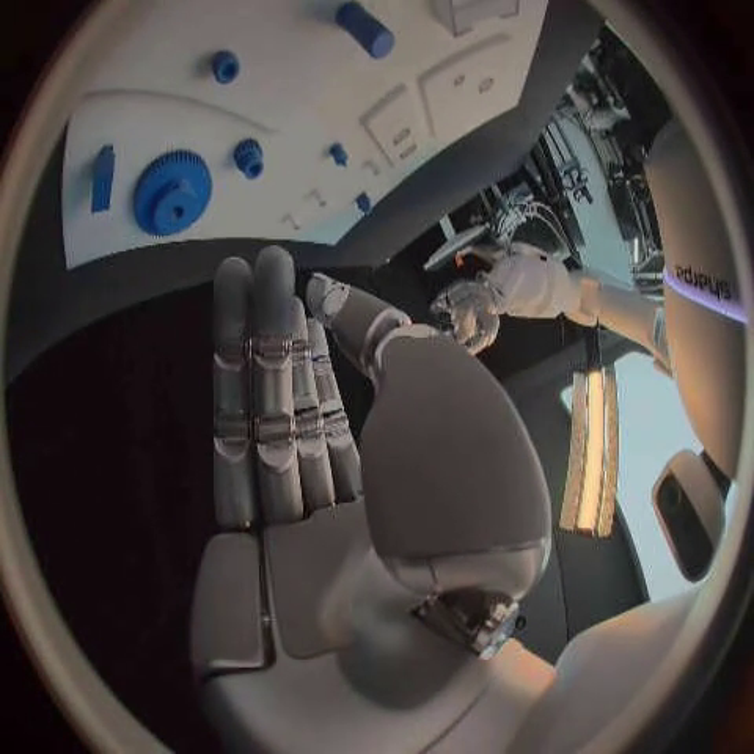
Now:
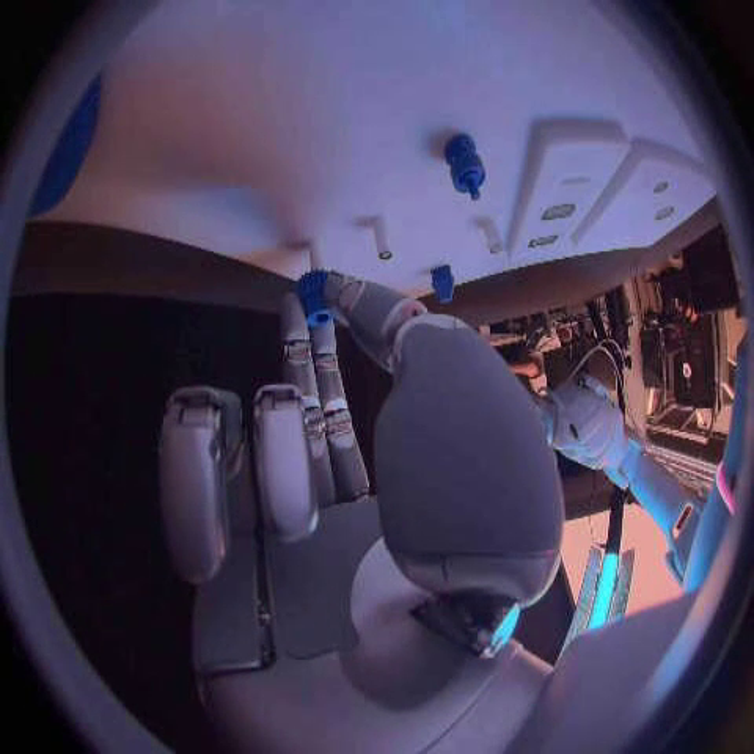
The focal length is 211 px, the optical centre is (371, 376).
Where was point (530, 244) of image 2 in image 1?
[403, 158]
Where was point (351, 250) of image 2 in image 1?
[307, 211]
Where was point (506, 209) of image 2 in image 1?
[375, 152]
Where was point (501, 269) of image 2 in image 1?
[402, 178]
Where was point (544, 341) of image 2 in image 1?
[507, 223]
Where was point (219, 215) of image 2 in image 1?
[247, 220]
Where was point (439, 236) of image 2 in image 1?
[348, 183]
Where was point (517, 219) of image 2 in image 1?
[384, 153]
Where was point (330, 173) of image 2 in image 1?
[290, 185]
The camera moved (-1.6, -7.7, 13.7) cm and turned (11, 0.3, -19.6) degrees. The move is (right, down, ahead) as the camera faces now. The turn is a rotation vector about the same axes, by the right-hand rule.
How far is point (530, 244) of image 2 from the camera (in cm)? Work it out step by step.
Match in image 1: (403, 158)
Lens distortion: too large to triangulate
Depth ≈ 12.9 cm
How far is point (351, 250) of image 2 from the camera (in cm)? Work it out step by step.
Match in image 1: (307, 211)
Lens distortion: too large to triangulate
Depth ≈ 13.4 cm
